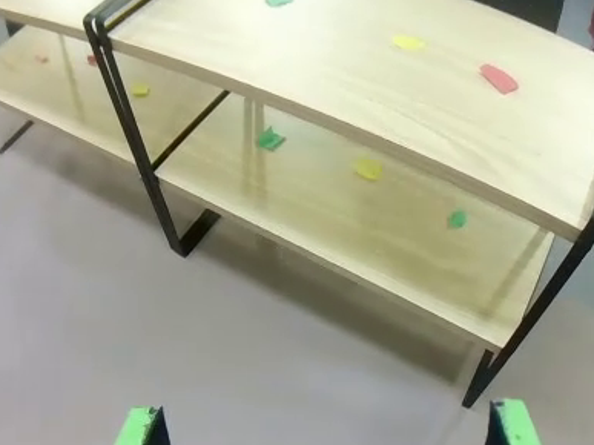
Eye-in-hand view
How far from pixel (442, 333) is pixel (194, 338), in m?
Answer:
0.296
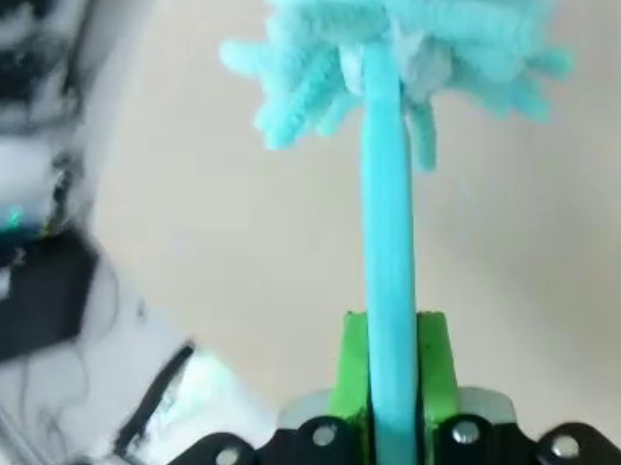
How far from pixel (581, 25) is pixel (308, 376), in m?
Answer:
0.305
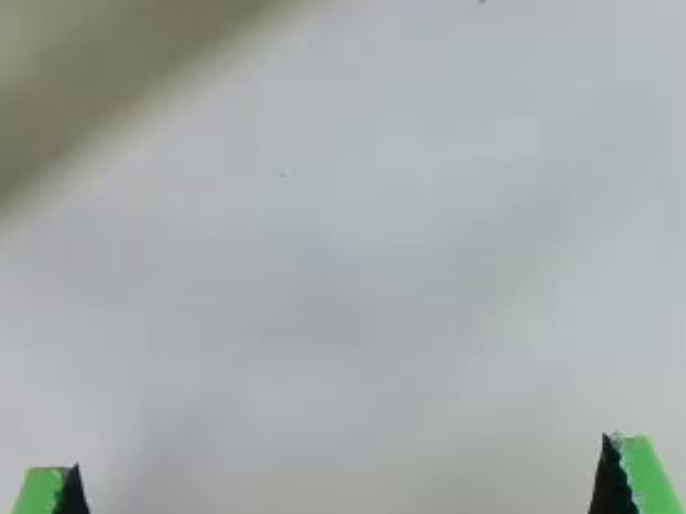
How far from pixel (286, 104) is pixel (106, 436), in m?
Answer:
0.106
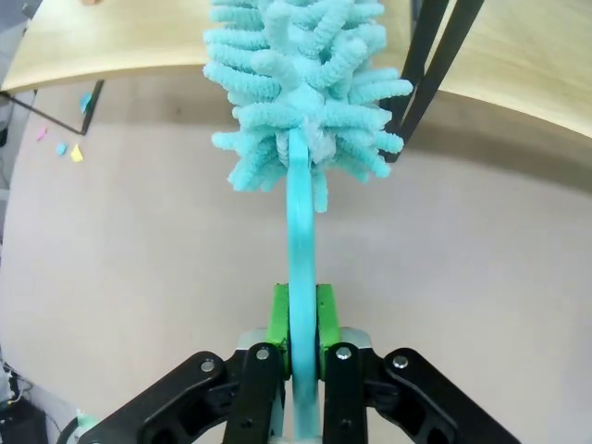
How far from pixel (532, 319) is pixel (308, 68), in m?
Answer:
0.373
